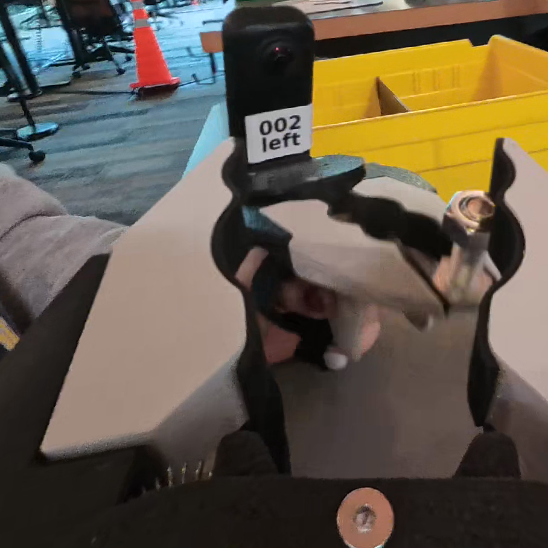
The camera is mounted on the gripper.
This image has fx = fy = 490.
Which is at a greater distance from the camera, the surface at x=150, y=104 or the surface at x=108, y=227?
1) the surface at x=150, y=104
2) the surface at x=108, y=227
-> 1) the surface at x=150, y=104
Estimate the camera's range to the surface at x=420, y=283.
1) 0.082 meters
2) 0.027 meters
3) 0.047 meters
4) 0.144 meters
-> 4) 0.144 meters
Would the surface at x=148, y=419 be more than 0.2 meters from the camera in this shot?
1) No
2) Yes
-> 1) No
